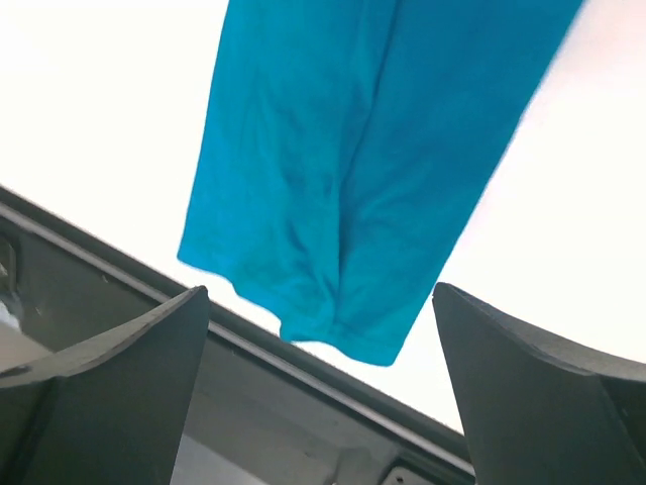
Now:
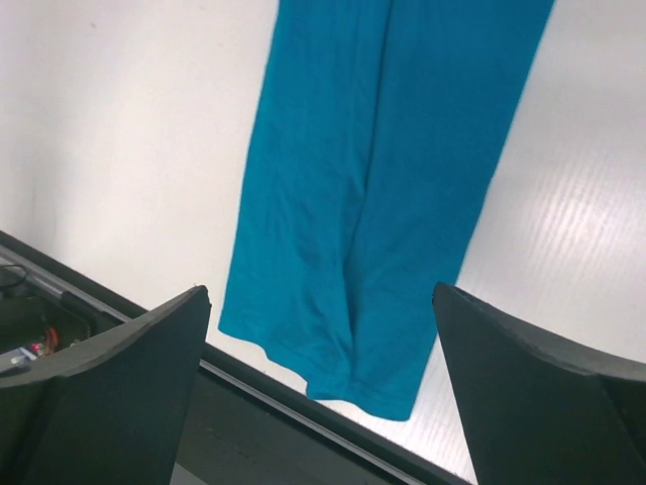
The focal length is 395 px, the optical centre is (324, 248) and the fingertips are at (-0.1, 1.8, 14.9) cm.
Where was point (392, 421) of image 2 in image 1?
[374, 365]
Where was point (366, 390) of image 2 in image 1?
[349, 333]
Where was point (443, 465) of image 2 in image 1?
[425, 411]
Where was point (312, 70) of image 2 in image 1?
out of view
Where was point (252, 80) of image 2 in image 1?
out of view
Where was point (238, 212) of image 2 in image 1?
[206, 117]
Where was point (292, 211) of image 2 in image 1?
[276, 120]
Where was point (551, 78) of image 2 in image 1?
out of view
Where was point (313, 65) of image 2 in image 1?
out of view
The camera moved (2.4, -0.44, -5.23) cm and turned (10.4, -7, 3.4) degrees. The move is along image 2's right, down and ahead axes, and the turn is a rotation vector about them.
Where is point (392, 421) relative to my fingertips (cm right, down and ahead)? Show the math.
In image 1: (374, 365)
Lens distortion: small
With the camera's turn undone = (374, 365) rotated by (-10.4, 7, -3.4) degrees = (440, 448)
Disparity in x = 440 - 392 = 48 px
Pixels from centre = 440 - 324 = 116 px
Depth = (focal length * move right - pixels from centre * move ahead) / disparity = (395 * 2.4 - 116 * (-5.23)) / 48 = (948 - (-606.68)) / 48 = 1554.68 / 48 = 32.4 cm
Right of the camera = (x - centre x) * depth / focal length = (392 - 324) * 32.4 / 395 = 5.6 cm
Down from the camera = (y - centre y) * depth / focal length = (421 - 248) * 32.4 / 395 = 14.2 cm
Offset = (right, down, depth) - fingertips = (5.6, 14.2, 32.4) - (-0.1, 1.8, 14.9) = (5.7, 12.4, 17.5) cm
Between the fingers? no
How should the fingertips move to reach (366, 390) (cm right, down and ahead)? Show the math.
In image 1: (349, 333)
Lens distortion: small
With the camera's turn undone = (349, 333) rotated by (-10.4, 7, -3.4) degrees = (409, 411)
Disparity in x = 409 - 366 = 43 px
Pixels from centre = 409 - 324 = 85 px
Depth = (focal length * move right - pixels from centre * move ahead) / disparity = (395 * 2.4 - 85 * (-5.23)) / 43 = (948 - (-444.55)) / 43 = 1392.55 / 43 = 32.4 cm
Right of the camera = (x - centre x) * depth / focal length = (366 - 324) * 32.4 / 395 = 3.4 cm
Down from the camera = (y - centre y) * depth / focal length = (390 - 248) * 32.4 / 395 = 11.6 cm
Offset = (right, down, depth) - fingertips = (3.4, 11.6, 32.4) - (-0.1, 1.8, 14.9) = (3.5, 9.8, 17.5) cm
Between the fingers? no
